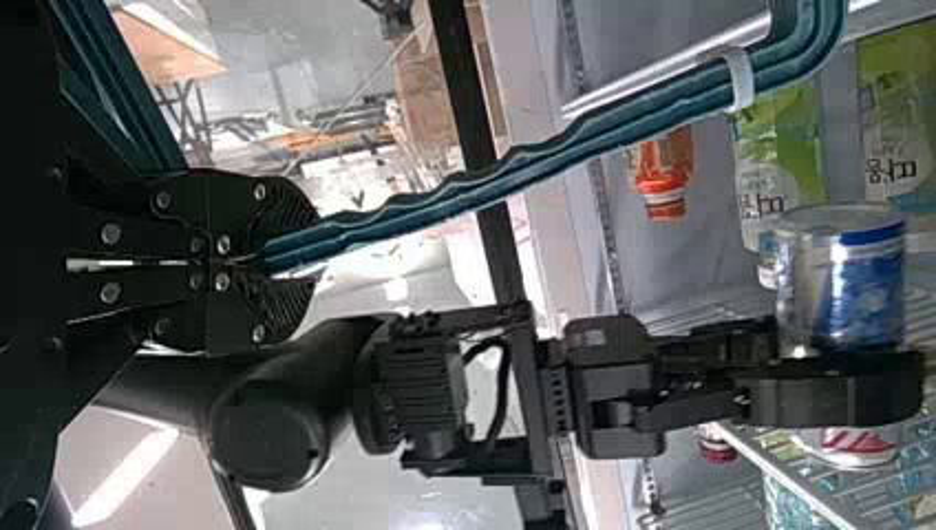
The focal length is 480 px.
What's the camera depth reading for the can located at [839, 239]? A rough figure will do. Use a full sentence.

The can located at [839, 239] sits 0.22 m from the camera.

Please, the length of the can located at [839, 239]? A rough figure will do. Use a full sentence.

The estimated length of the can located at [839, 239] is 0.07 m.

